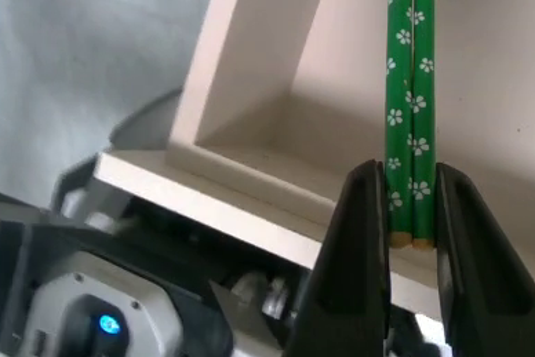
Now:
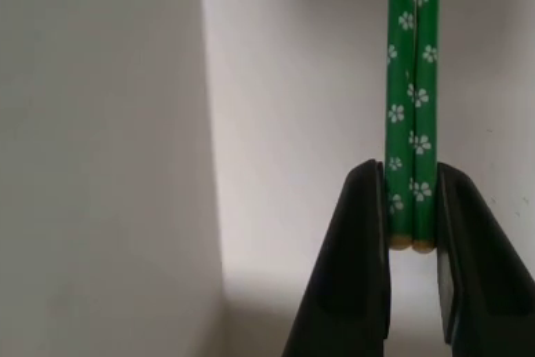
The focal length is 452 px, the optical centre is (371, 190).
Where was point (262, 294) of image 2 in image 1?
[317, 91]
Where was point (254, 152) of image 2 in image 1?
[345, 5]
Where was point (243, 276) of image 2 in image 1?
[310, 77]
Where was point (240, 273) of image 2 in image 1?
[309, 74]
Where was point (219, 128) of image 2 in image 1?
out of view
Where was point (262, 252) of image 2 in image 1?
[327, 64]
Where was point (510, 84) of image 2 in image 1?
[484, 2]
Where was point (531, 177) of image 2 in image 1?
[484, 54]
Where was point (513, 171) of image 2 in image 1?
[475, 48]
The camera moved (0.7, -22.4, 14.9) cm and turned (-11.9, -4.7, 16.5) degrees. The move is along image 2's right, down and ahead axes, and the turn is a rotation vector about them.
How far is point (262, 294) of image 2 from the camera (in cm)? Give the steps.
Match in image 1: (317, 91)
Lens distortion: small
With the camera's turn undone = (317, 91) rotated by (11.9, 4.7, -16.5) degrees = (310, 5)
Parallax in y = 5 − 294 = -289 px
Pixels from centre = 5 − 190 = -185 px
Depth = (focal length × move down − pixels from centre × move ahead) / parallax = (452 × (-22.4) − (-185) × 14.9) / (-289) = (-10124.8 − (-2756.5)) / (-289) = -7368.3 / (-289) = 25.5 cm
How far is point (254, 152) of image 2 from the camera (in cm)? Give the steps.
Match in image 1: (345, 5)
Lens distortion: small
With the camera's turn undone = (345, 5) rotated by (11.9, 4.7, -16.5) degrees = (309, -102)
Parallax in y = -102 − 152 = -254 px
Pixels from centre = -102 − 190 = -292 px
Depth = (focal length × move down − pixels from centre × move ahead) / parallax = (452 × (-22.4) − (-292) × 14.9) / (-254) = (-10124.8 − (-4350.8)) / (-254) = -5774 / (-254) = 22.7 cm
